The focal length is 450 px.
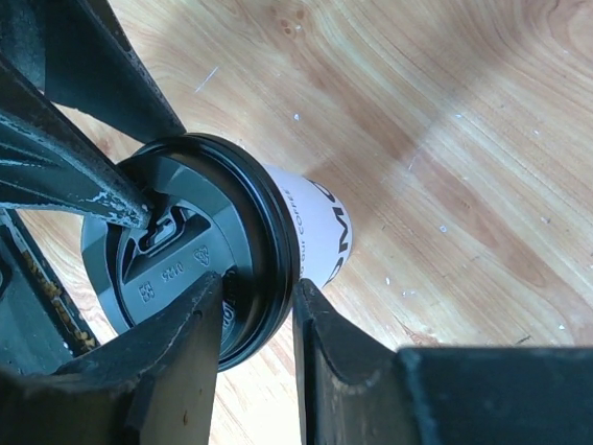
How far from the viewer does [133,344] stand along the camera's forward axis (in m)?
0.086

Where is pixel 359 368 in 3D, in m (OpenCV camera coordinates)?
(0.010, 0.024, 0.074)

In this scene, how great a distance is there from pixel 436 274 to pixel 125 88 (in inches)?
6.74

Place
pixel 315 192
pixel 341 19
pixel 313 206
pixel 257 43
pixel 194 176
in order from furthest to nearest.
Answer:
pixel 257 43 → pixel 341 19 → pixel 315 192 → pixel 313 206 → pixel 194 176

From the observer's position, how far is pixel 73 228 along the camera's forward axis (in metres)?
0.353

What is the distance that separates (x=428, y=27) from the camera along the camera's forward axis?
0.231 metres

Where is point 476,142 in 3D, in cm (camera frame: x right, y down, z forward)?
(8.8, -3.9, 22.4)

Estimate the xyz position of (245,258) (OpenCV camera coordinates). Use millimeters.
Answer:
(-16, 11, 143)

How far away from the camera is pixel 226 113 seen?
0.936ft

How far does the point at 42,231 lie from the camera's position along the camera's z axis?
37.1 cm

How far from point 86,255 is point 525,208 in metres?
0.197

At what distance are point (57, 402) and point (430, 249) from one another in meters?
0.214

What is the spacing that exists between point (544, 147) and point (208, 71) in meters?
0.199

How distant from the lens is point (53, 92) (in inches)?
6.49

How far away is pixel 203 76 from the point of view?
29.1 cm

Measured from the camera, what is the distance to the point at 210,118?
0.291 meters

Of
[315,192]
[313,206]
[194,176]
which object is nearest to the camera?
[194,176]

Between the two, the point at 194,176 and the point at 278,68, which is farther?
the point at 278,68

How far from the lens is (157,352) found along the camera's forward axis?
0.082 metres

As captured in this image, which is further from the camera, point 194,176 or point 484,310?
point 484,310

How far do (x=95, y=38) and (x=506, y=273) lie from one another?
203mm

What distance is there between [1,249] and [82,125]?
0.155 m

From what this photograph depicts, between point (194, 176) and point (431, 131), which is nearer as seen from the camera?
point (194, 176)
